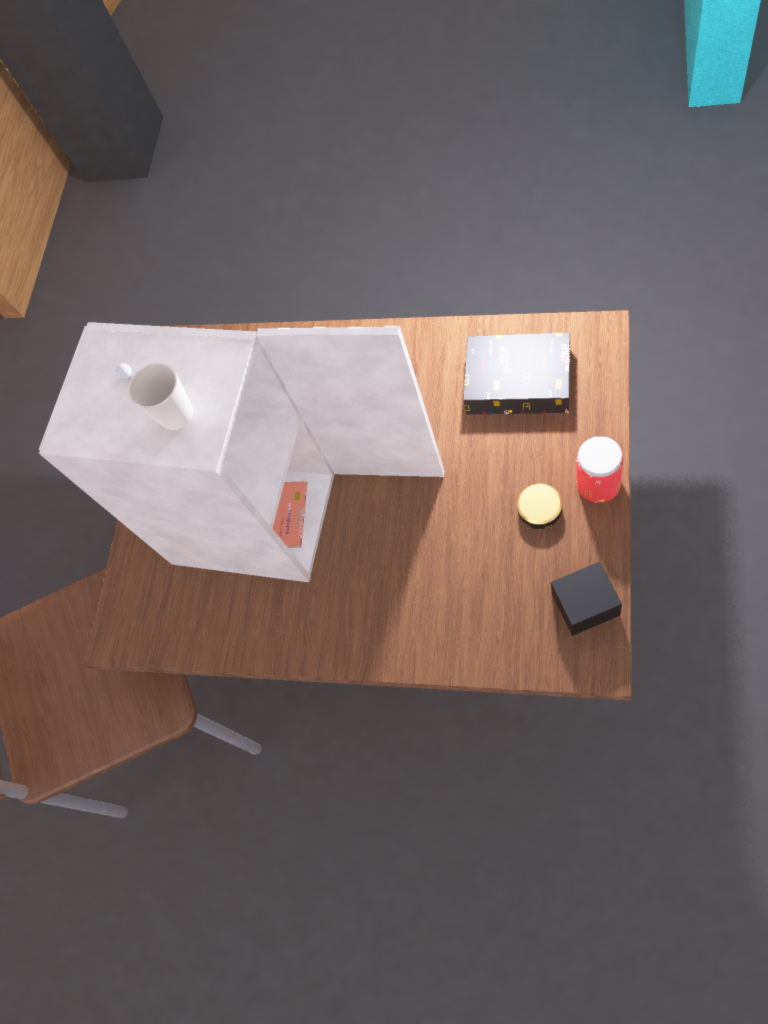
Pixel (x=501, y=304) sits 2.68m from the camera.
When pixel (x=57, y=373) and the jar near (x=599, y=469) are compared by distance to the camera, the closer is the jar near (x=599, y=469).
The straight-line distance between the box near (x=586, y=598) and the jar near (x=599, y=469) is 0.23m.
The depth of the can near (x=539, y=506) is 1.70m.
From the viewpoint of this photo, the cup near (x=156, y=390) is 1.35m away.
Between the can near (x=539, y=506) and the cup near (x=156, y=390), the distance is 0.75m.
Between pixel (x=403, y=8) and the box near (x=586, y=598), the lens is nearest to the box near (x=586, y=598).
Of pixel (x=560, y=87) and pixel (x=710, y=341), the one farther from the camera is pixel (x=560, y=87).
